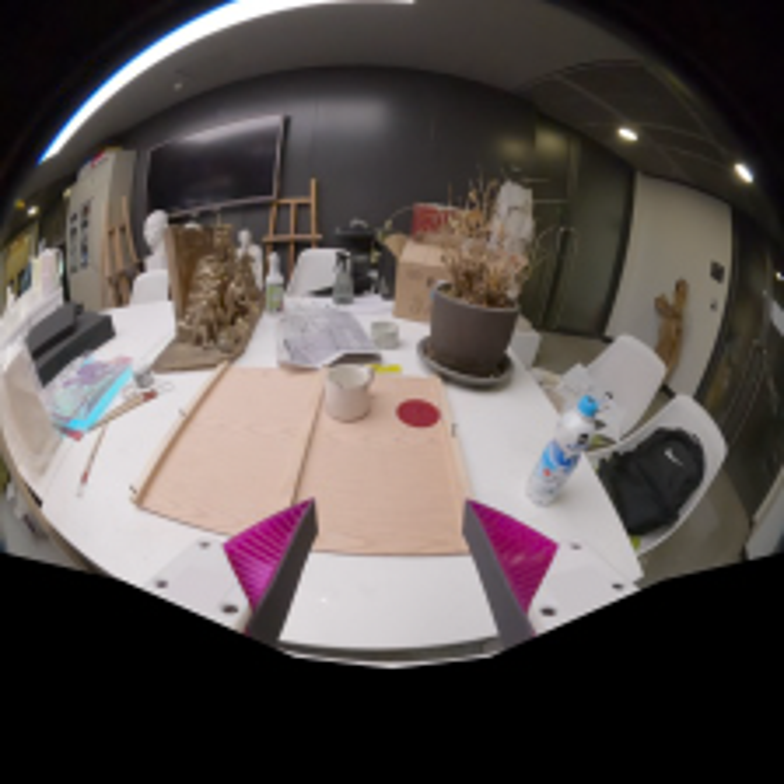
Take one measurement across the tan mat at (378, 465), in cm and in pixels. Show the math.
Physical size ≈ 26.2 cm
Opposite edges: (306, 465), (460, 465)
Apparent size = 460 - 306 = 154 px
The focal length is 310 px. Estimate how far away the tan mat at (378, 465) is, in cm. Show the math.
Distance = focal length · physical size / apparent size = 310 · 26.2 / 154 = 52.7 cm
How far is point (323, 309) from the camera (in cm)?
107.0
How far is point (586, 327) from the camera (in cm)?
339.7
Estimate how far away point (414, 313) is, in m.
1.069
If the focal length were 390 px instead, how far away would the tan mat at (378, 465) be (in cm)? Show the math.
Distance = focal length · physical size / apparent size = 390 · 26.2 / 154 = 66.4 cm
